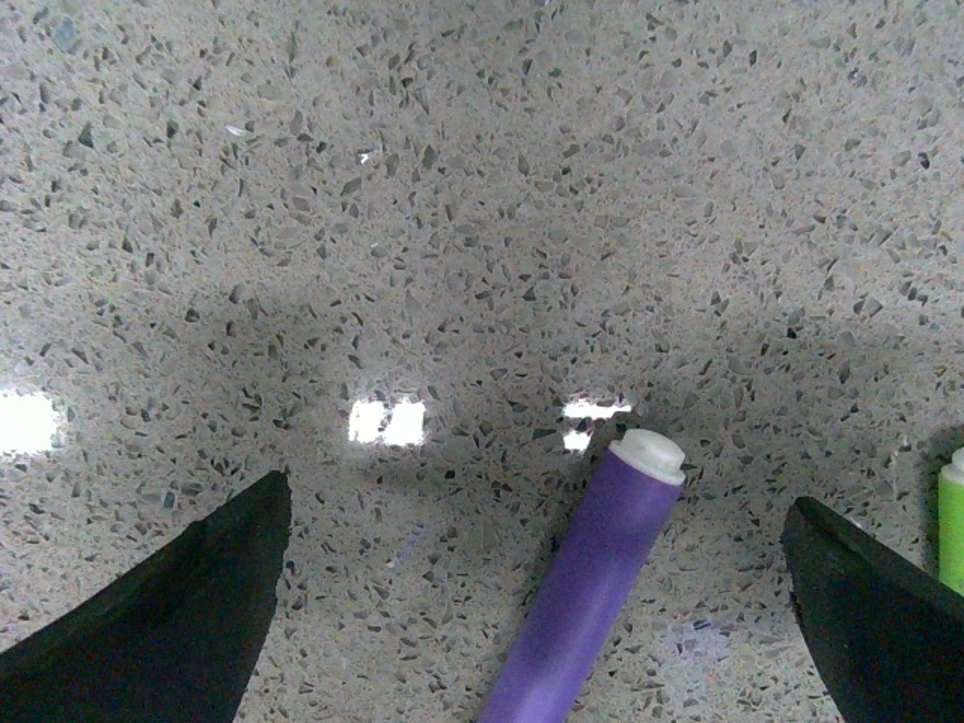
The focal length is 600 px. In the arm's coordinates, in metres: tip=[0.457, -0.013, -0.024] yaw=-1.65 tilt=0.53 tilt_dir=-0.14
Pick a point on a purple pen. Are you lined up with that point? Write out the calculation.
Purple pen: at (634, 488)
Spot straight below the gripper: (521, 478)
Error right in the image ≈ 0.019 m
Error up in the image ≈ 0.000 m
Image right, in the arm's axes = (cos(yaw), sin(yaw)) = (cos(-1.65), sin(-1.65)) = (-0.079, -0.997)
Image up, in the arm's axes = (-sin(yaw), cos(yaw)) = (0.997, -0.079)
Move = error right * image right + error up * image up = 0.019 * (-0.079, -0.997) + 0.000 * (0.997, -0.079) = (-0.002, -0.019) m
Goal = tip + move = (0.457, -0.013) + (-0.002, -0.019) = (0.455, -0.032) m
Length of the move = sqrt((-0.002)^2 + (-0.019)^2) = 0.019 m
Lined up (within 0.02 m)? 0.019 < 0.02, so yes
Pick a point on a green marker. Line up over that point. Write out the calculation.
Green marker: at (952, 475)
Spot straight below the gripper: (521, 478)
Error right in the image ≈ 0.084 m
Error up in the image ≈ 0.002 m
Image right, in the arm's axes = (cos(yaw), sin(yaw)) = (cos(-1.65), sin(-1.65)) = (-0.079, -0.997)
Image up, in the arm's axes = (-sin(yaw), cos(yaw)) = (0.997, -0.079)
Move = error right * image right + error up * image up = 0.084 * (-0.079, -0.997) + 0.002 * (0.997, -0.079) = (-0.005, -0.084) m
Goal = tip + move = (0.457, -0.013) + (-0.005, -0.084) = (0.452, -0.097) m
Length of the move = sqrt((-0.005)^2 + (-0.084)^2) = 0.084 m
Already lined up (within 0.02 m)? 0.084 >= 0.02, so no
